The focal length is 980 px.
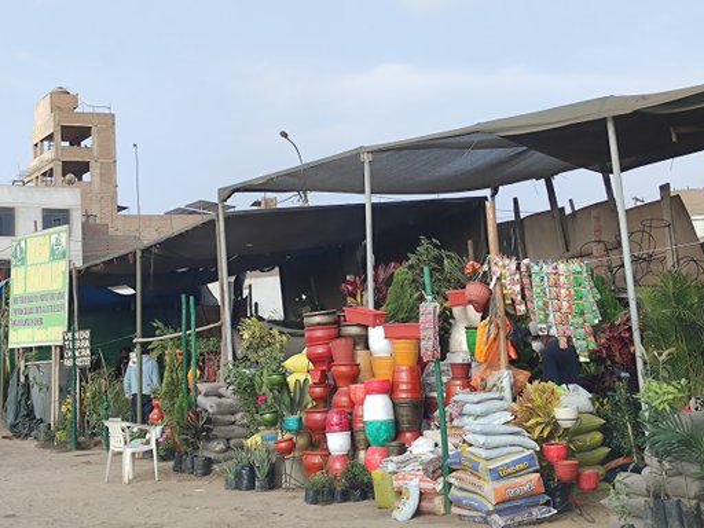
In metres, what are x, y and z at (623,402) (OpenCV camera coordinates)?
(2.44, 1.24, 8.73)

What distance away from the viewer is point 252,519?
9.41 meters

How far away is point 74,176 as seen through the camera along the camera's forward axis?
53.6 metres

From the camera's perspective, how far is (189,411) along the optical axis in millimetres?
12764

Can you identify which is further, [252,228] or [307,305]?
[307,305]

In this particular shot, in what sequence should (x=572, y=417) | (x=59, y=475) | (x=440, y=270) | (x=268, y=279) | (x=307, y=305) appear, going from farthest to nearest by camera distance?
(x=268, y=279) > (x=307, y=305) > (x=59, y=475) > (x=440, y=270) > (x=572, y=417)

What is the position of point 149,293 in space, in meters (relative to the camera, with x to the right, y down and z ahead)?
(-4.48, 0.65, 21.72)

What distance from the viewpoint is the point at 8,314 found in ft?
67.4

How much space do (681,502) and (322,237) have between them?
1050 cm

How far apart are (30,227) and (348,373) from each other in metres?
31.8

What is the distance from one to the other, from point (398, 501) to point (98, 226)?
118ft

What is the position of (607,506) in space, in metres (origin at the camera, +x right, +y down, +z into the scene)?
(2.07, 1.97, 7.88)

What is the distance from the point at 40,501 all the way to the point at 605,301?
22.4 feet

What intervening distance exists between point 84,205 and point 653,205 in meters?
44.1

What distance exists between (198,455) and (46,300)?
23.7ft

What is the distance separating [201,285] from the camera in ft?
68.6

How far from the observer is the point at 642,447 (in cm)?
877

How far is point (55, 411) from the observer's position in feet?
60.6

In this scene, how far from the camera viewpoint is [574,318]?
29.1ft

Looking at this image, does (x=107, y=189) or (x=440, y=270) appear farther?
(x=107, y=189)

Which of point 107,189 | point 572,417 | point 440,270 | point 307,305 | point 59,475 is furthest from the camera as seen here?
point 107,189

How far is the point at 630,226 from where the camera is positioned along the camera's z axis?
12.8m
